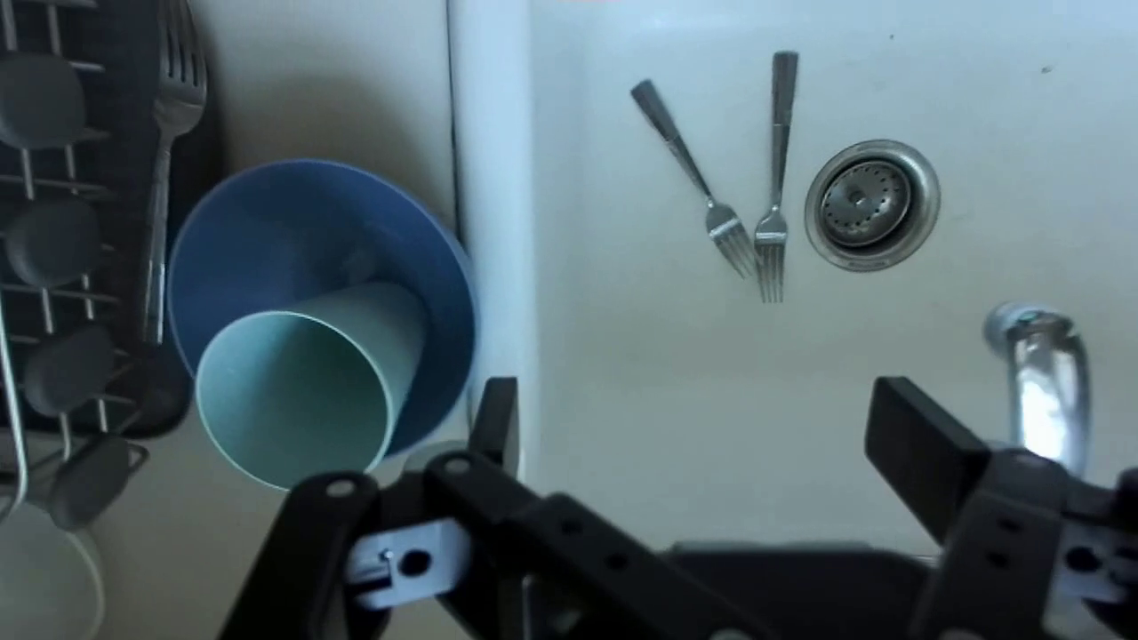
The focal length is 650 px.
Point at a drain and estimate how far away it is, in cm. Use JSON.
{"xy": [867, 204], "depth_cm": 57.6}
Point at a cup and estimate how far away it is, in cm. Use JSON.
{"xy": [382, 333], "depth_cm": 31.2}
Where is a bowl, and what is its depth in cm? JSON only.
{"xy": [275, 226], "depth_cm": 38.9}
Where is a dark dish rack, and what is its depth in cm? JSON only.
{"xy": [58, 241], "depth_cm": 28.9}
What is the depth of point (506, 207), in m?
0.376
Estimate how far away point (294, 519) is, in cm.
10.0
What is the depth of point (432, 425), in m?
0.359
